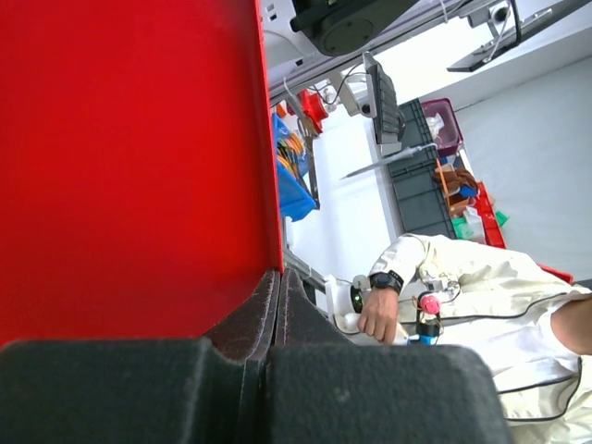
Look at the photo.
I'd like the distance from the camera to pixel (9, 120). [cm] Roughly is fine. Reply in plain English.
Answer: From the viewpoint of this photo, pixel (9, 120) is 14 cm away.
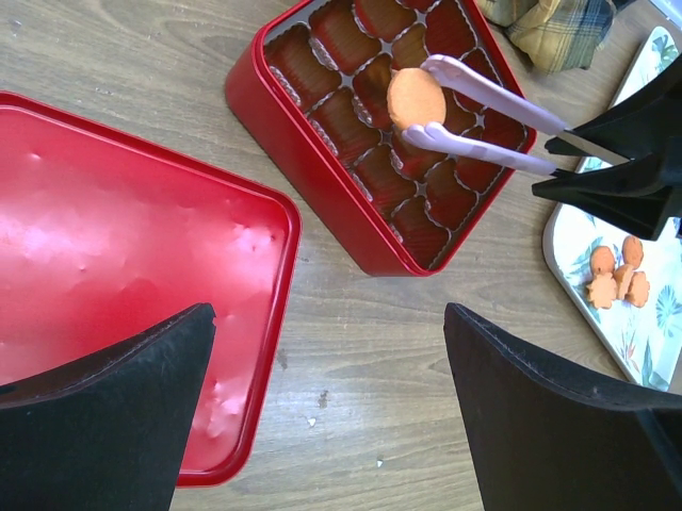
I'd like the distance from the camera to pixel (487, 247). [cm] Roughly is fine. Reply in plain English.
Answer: From the viewpoint of this photo, pixel (487, 247) is 39 cm away.
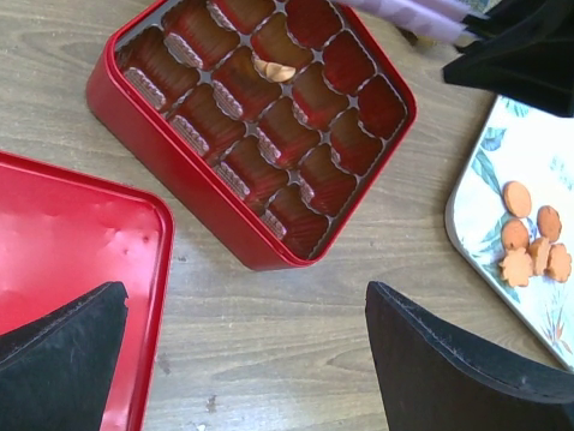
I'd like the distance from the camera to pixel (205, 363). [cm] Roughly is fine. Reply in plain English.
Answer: From the viewpoint of this photo, pixel (205, 363) is 31 cm away.
